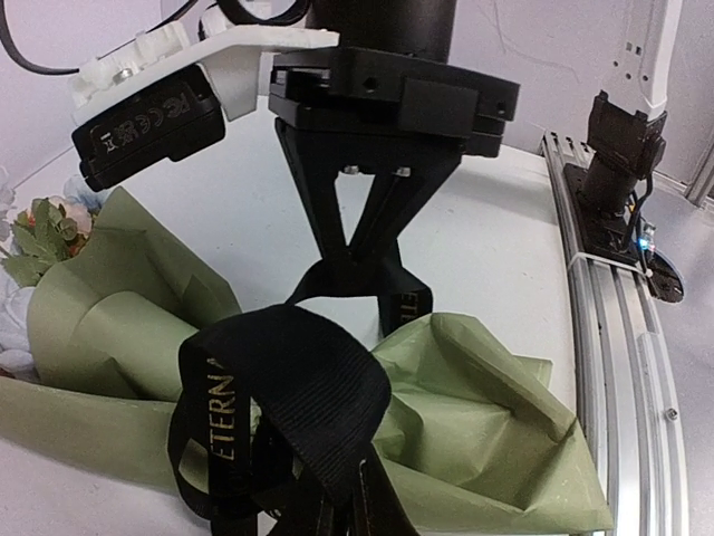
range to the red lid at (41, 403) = red lid not found
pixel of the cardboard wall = cardboard wall not visible
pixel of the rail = (608, 335)
